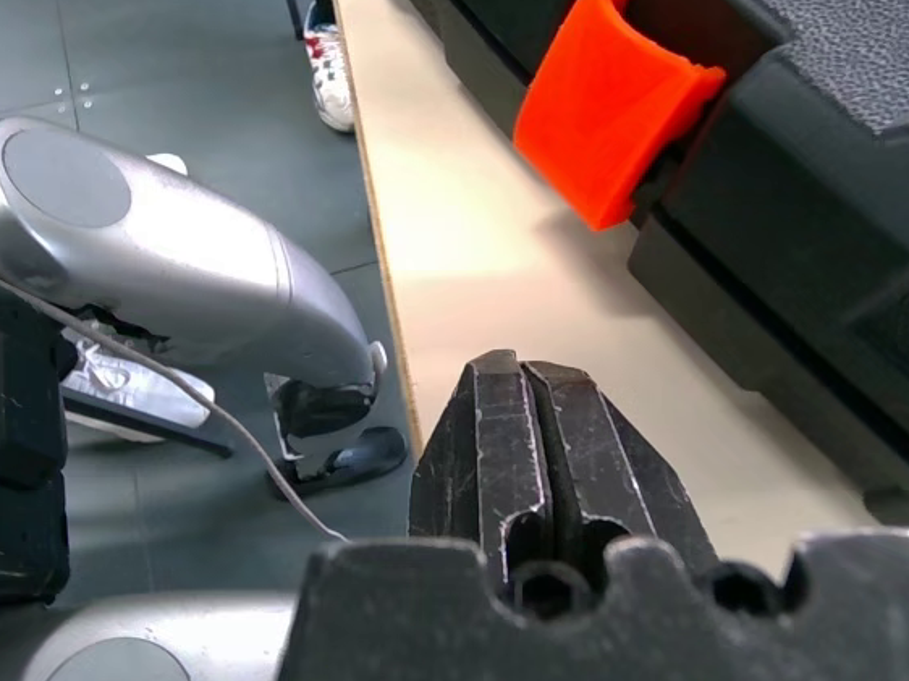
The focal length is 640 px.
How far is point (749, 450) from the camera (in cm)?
12.7
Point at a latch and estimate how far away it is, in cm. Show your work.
Location: (613, 104)
Edge pixels: (548, 183), (650, 39)
Size in the image = sqrt((650 - 548)**2 + (183 - 39)**2) = 176 px
Physical size ~ 3.5 cm
Distance from the camera = focal length * physical size / size in the image = 640 * 3.5 / 176 = 12.7 cm
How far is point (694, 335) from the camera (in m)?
0.136
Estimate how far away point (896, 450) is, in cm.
11.4
